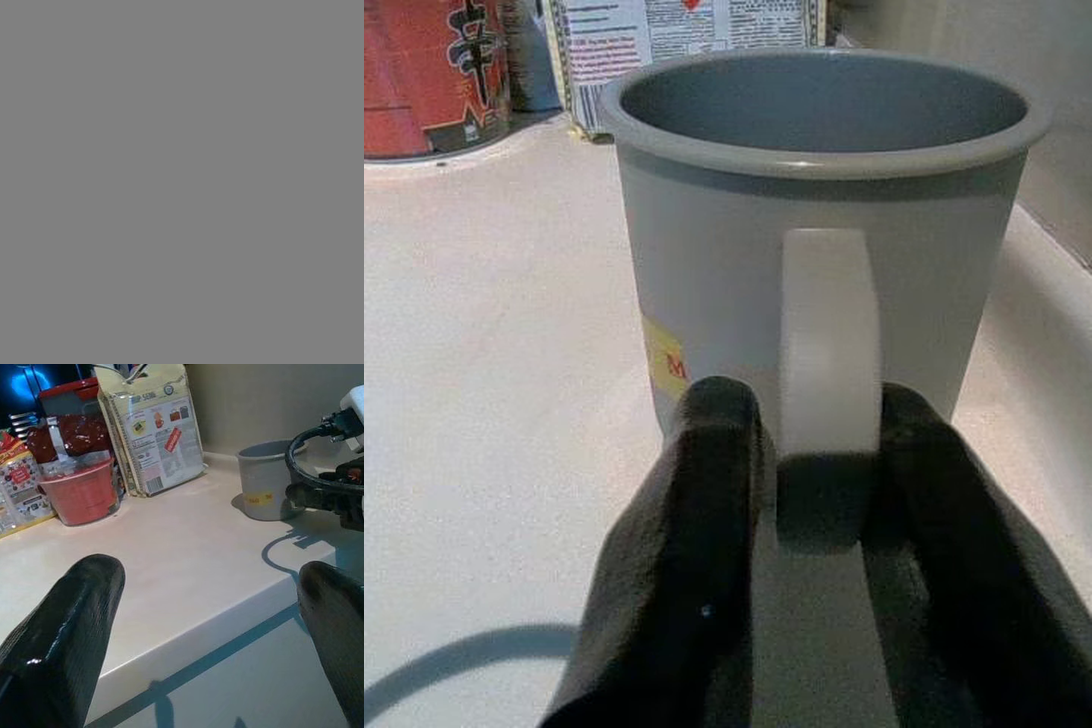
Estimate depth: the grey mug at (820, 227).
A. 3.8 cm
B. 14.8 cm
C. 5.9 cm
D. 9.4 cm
D
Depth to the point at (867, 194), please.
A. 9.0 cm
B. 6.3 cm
A
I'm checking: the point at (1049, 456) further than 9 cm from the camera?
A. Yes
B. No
A
